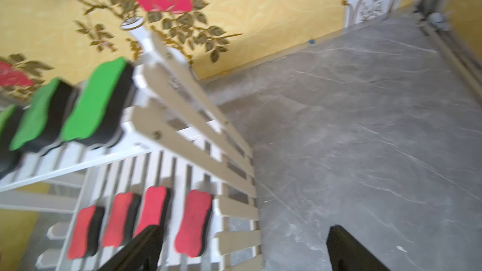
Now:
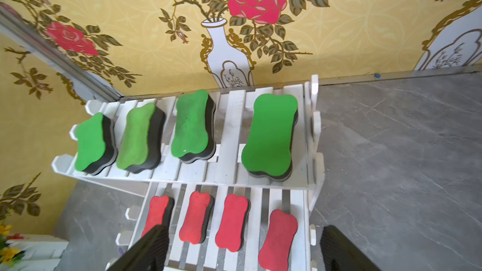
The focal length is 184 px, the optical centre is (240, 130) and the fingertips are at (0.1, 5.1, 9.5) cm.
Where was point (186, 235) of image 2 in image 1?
[109, 240]
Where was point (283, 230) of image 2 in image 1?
[197, 209]
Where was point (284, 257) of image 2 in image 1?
[198, 235]
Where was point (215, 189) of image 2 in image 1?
[143, 186]
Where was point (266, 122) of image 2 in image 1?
[96, 90]
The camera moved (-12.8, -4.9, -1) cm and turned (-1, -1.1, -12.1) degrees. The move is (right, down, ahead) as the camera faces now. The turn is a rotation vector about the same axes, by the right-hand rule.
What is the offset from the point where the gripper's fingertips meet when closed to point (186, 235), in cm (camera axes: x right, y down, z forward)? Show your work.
Same point in image 1: (109, 240)
Lens distortion: small
Without the rotation = (109, 240) rotated by (1, 1.1, 12.1) degrees = (96, 205)
Parallax in x = 96 − 186 = -90 px
Pixels from centre = 96 − 240 = -144 px
Depth = (focal length × move right − pixels from centre × move ahead) / parallax = (184 × (-12.8) − (-144) × (-1)) / (-90) = (-2355.2 − 144) / (-90) = -2499.2 / (-90) = 27.8 cm
Right of the camera ≈ -8.2 cm
Down from the camera ≈ 14.8 cm
Offset = (right, down, depth) − fingertips = (-8.2, 14.8, 27.8) − (0.1, 5.1, 9.5) = (-8.3, 9.7, 18.3) cm
Is that point where the fingertips would close? no
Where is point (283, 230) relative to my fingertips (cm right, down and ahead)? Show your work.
Same point in image 1: (197, 209)
Lens distortion: small
Without the rotation = (197, 209) rotated by (1, 1.1, 12.1) degrees = (186, 195)
Parallax in x = 186 − 283 = -97 px
Pixels from centre = 186 − 240 = -54 px
Depth = (focal length × move right − pixels from centre × move ahead) / parallax = (184 × (-12.8) − (-54) × (-1)) / (-97) = (-2355.2 − 54) / (-97) = -2409.2 / (-97) = 24.8 cm
Right of the camera ≈ 5.8 cm
Down from the camera ≈ 12.6 cm
Offset = (right, down, depth) − fingertips = (5.8, 12.6, 24.8) − (0.1, 5.1, 9.5) = (5.7, 7.5, 15.3) cm
Is that point where the fingertips would close? no
